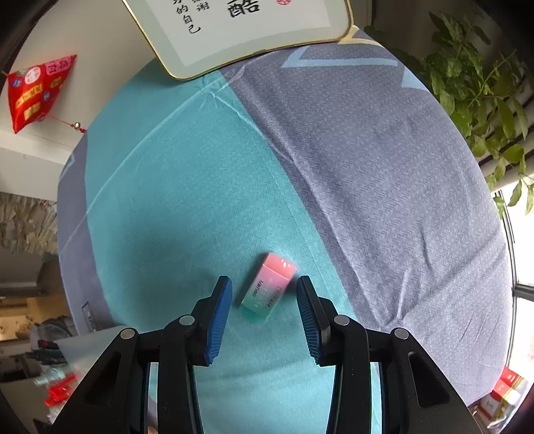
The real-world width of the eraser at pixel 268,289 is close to 2.1cm.
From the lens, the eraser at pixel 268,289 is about 12.3cm away.
